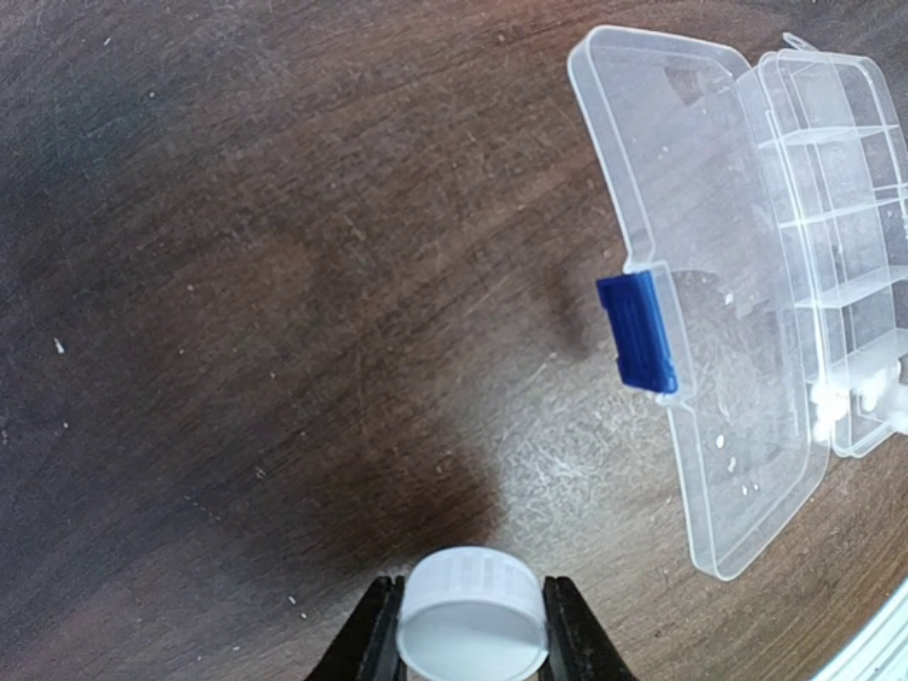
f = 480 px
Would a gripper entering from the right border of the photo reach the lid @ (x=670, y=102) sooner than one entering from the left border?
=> yes
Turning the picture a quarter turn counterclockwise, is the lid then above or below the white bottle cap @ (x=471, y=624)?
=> above
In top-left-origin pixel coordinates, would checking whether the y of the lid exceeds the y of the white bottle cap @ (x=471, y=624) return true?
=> no
